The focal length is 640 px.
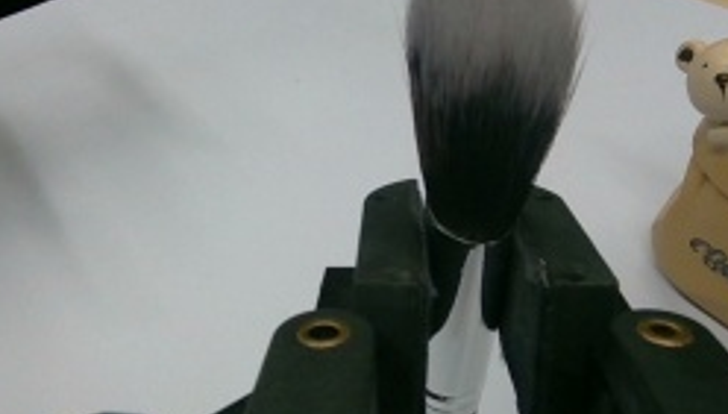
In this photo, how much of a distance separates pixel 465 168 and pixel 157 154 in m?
0.307

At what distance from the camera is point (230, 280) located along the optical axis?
278 millimetres

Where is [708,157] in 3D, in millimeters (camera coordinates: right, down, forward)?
(106, -15, 188)

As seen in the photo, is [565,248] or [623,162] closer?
[565,248]

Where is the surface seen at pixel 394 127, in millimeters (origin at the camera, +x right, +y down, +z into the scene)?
(17, -42, 337)

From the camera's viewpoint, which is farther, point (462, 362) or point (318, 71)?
point (318, 71)

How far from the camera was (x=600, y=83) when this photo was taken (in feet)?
1.106

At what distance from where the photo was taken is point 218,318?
0.264m

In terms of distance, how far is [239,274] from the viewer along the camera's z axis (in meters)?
0.279

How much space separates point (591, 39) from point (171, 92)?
25.6 centimetres

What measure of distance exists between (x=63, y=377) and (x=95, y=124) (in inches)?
6.94

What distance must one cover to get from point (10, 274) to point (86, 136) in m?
0.102

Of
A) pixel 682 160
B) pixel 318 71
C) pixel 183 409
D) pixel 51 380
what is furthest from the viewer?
pixel 318 71

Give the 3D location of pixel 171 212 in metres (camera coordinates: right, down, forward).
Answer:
(-0.093, 0.003, 0.317)

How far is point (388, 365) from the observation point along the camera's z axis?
74 millimetres

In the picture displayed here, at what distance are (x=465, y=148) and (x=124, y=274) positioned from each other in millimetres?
251

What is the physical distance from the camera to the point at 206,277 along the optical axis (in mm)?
281

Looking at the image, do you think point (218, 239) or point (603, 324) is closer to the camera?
point (603, 324)

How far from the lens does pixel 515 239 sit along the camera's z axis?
83 millimetres

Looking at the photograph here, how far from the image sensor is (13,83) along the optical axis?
1.429ft

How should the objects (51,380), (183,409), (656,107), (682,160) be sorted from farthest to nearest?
(656,107) > (682,160) > (51,380) > (183,409)

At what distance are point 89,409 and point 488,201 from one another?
0.710ft

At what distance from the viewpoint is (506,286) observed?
87mm
